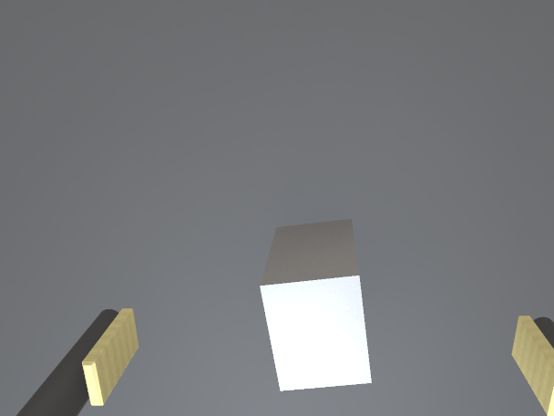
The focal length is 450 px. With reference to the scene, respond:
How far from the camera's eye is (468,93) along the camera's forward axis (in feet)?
0.43

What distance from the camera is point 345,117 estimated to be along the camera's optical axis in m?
0.14

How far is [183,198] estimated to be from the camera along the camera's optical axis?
0.499 feet

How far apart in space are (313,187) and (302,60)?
3.9cm

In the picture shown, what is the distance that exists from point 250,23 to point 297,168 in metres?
0.04

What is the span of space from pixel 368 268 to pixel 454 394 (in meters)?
0.06

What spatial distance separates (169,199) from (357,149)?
0.06 meters

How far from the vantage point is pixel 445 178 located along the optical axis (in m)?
0.14

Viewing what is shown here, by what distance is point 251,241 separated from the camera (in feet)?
0.51

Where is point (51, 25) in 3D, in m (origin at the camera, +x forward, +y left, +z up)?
(0.138, 0.066, 0.054)

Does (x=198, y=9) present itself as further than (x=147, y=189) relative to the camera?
No

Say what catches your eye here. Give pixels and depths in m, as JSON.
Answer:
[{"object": "block", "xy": [315, 306], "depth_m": 0.116}]

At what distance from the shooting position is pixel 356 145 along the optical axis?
0.14 meters

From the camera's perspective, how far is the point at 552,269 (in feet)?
0.48

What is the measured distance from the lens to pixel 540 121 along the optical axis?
13.1 centimetres

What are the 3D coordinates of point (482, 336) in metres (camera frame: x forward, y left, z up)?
(0.158, -0.074, -0.046)
